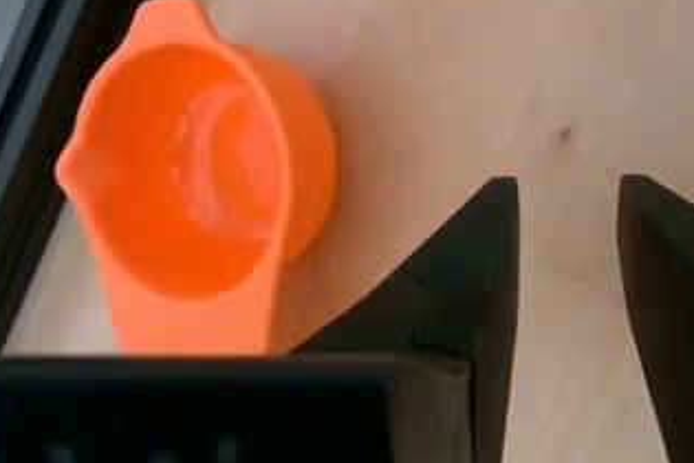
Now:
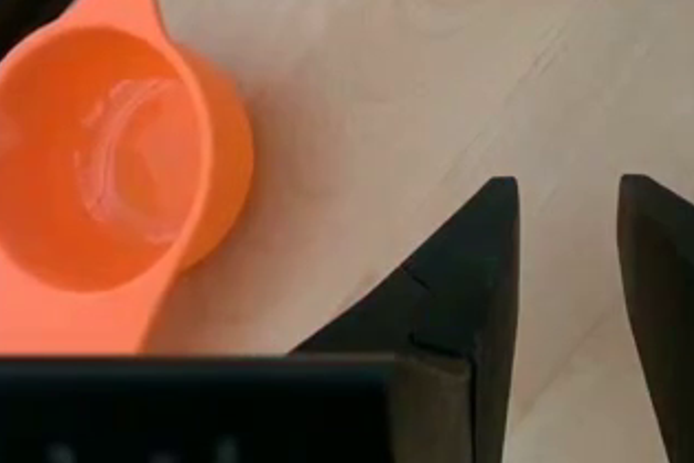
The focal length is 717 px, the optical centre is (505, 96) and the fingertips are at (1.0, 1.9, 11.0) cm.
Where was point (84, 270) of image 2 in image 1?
[200, 277]
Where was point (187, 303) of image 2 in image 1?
[309, 290]
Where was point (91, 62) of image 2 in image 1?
[164, 81]
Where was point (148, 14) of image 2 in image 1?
[200, 24]
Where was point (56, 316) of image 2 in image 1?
[183, 322]
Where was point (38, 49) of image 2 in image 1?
[111, 81]
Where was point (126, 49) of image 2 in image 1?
[192, 61]
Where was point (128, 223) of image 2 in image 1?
[235, 225]
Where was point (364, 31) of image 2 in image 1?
out of view
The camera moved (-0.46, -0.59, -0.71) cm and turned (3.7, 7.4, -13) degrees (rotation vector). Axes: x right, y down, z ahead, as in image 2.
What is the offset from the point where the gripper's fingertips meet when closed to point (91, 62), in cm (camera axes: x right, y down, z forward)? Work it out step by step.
Match in image 1: (164, 81)
Lens distortion: small
Without the rotation = (164, 81) rotated by (-3.7, -7.4, 13) degrees = (52, 35)
Disparity in x = 52 − 91 = -39 px
Pixels from centre = 52 − 505 = -453 px
Depth = (focal length × move right − pixels from centre × move ahead) / disparity = (717 × (-0.46) − (-453) × (-0.71)) / (-39) = (-329.82 − 321.63) / (-39) = -651.45 / (-39) = 16.7 cm
Right of the camera ≈ -9.8 cm
Down from the camera ≈ -0.8 cm
From the fingertips = (right, down, depth) − fingertips = (-9.8, -0.8, 16.7) − (1.0, 1.9, 11.0) = (-10.8, -2.7, 5.7) cm
Between the fingers? no
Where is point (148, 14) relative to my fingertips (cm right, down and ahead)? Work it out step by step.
Match in image 1: (200, 24)
Lens distortion: small
Without the rotation = (200, 24) rotated by (-3.7, -7.4, 13) degrees = (108, -14)
Disparity in x = 108 − 148 = -40 px
Pixels from centre = 108 − 505 = -397 px
Depth = (focal length × move right − pixels from centre × move ahead) / disparity = (717 × (-0.46) − (-397) × (-0.71)) / (-40) = (-329.82 − 281.87) / (-40) = -611.69 / (-40) = 15.3 cm
Right of the camera = (x − centre x) × depth / focal length = (148 − 505) × 15.3 / 717 = -7.6 cm
Down from the camera = (y − centre y) × depth / focal length = (14 − 96) × 15.3 / 717 = -1.7 cm
From the fingertips = (right, down, depth) − fingertips = (-7.6, -1.7, 15.3) − (1.0, 1.9, 11.0) = (-8.6, -3.6, 4.3) cm
Between the fingers? no
